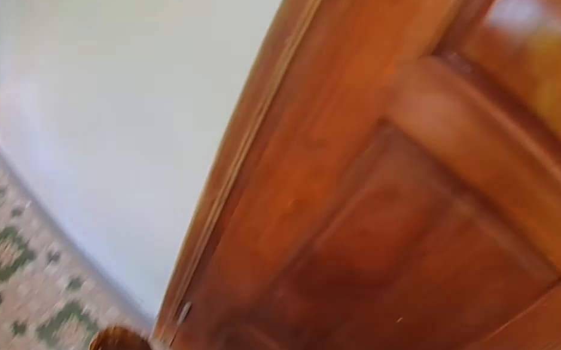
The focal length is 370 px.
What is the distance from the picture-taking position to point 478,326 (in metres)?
0.517

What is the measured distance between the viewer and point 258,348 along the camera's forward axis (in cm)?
83.9

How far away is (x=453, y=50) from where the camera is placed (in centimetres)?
38.9

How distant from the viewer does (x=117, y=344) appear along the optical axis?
550 millimetres

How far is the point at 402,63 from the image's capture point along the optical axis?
0.422 m

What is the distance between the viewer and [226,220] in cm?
67.6

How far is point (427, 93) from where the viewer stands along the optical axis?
424mm

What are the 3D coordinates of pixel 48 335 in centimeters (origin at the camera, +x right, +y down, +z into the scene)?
(-73.6, 49.1, 90.6)

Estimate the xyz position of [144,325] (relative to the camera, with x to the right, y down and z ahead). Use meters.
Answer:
(-0.449, 0.489, 1.072)

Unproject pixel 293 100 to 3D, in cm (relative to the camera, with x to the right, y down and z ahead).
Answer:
(1.9, -10.6, 51.0)

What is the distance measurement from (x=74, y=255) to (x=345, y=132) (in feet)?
3.556

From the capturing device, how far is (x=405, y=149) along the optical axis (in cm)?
46.7

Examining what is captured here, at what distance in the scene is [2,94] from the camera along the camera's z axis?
39.11 inches
